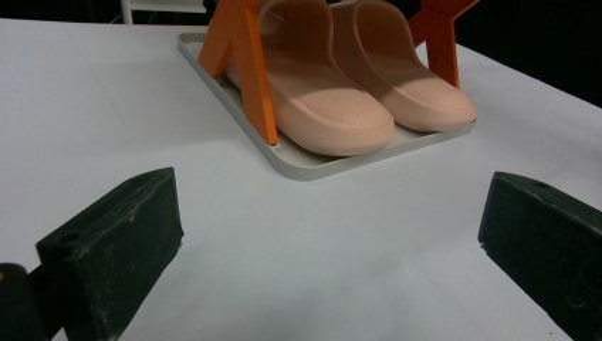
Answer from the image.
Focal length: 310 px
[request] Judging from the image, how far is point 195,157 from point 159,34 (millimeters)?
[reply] 235 millimetres
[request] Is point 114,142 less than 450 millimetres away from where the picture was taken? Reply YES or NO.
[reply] YES
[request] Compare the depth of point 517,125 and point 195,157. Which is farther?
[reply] point 517,125
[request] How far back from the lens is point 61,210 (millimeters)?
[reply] 157 millimetres
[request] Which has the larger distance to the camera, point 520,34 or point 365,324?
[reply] point 520,34
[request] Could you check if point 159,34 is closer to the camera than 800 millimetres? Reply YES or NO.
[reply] YES
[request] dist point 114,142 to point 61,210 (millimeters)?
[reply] 61 millimetres
